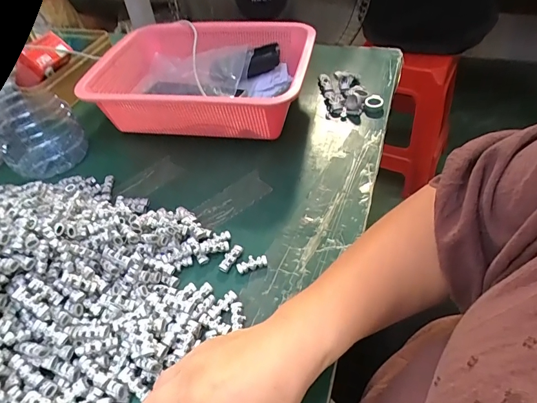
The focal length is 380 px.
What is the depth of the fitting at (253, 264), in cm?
37.5
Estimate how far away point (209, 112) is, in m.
0.50
